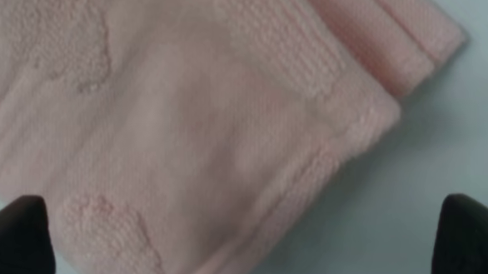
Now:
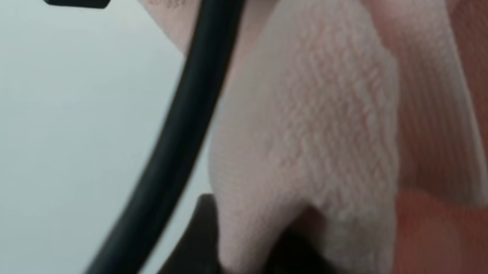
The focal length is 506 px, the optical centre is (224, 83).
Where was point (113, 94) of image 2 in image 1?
out of view
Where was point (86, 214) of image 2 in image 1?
out of view
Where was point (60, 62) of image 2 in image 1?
out of view
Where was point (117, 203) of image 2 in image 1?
out of view
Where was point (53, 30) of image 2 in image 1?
out of view
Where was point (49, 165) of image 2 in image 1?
out of view
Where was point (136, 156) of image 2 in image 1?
out of view
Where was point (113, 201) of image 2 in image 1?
out of view
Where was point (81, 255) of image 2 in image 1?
out of view
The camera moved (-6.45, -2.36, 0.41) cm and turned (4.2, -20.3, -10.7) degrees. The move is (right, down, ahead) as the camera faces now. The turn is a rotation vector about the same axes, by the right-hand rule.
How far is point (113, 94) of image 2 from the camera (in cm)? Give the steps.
In image 1: out of view, so can't triangulate
Depth: about 24.3 cm
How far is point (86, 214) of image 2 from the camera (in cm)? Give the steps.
In image 1: out of view, so can't triangulate
Depth: about 27.0 cm
